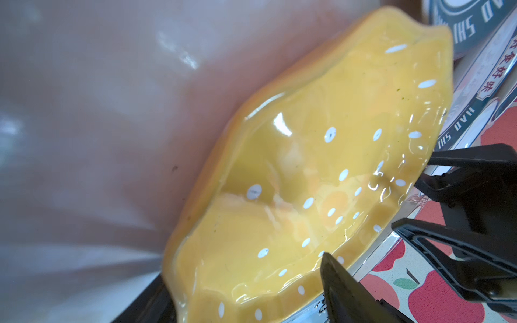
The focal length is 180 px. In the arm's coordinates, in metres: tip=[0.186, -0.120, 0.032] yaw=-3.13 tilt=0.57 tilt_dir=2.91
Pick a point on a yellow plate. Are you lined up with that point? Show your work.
Yellow plate: pixel (316, 162)
Where the gripper would land: (243, 246)
Error right in the image ≈ 0.045 m
Error up in the image ≈ 0.038 m
Image right, in the arm's axes = (cos(yaw), sin(yaw)) = (cos(-3.13), sin(-3.13)) = (-1.000, -0.012)
Image up, in the arm's axes = (-sin(yaw), cos(yaw)) = (0.012, -1.000)
Move = error right × image right + error up × image up = 0.045 × (-1.000, -0.012) + 0.038 × (0.012, -1.000) = (-0.045, -0.039) m
Target = tip + move = (0.186, -0.120) + (-0.045, -0.039) = (0.141, -0.159) m
Distance to move = √((-0.045)² + (-0.039)²) = 0.060 m
Lined up (within 0.02 m)? 0.060 ≥ 0.02, so no
